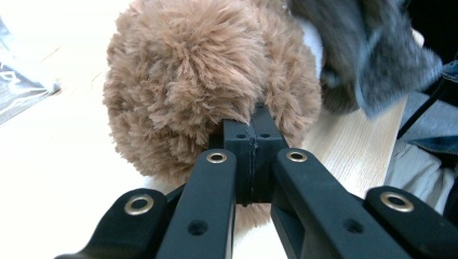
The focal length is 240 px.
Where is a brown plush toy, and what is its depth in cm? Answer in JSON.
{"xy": [209, 56], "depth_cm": 9.2}
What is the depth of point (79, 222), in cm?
16.0
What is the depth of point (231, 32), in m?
0.093
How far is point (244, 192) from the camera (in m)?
0.091
